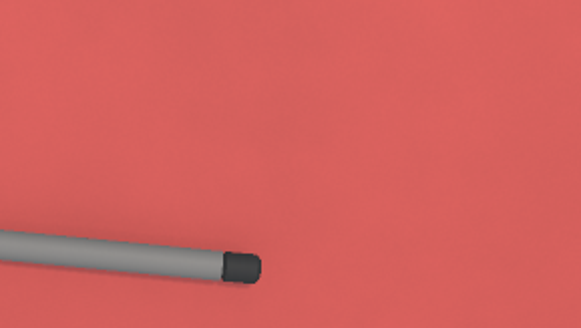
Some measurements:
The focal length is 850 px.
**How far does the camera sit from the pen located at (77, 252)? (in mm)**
189 millimetres

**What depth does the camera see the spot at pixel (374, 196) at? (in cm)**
20.4 centimetres

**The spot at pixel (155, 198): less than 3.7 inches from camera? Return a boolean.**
False

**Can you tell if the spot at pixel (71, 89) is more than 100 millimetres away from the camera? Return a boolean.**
True

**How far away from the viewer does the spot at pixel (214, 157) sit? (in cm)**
19.5 centimetres

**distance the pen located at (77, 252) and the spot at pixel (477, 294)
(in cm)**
9.7 centimetres

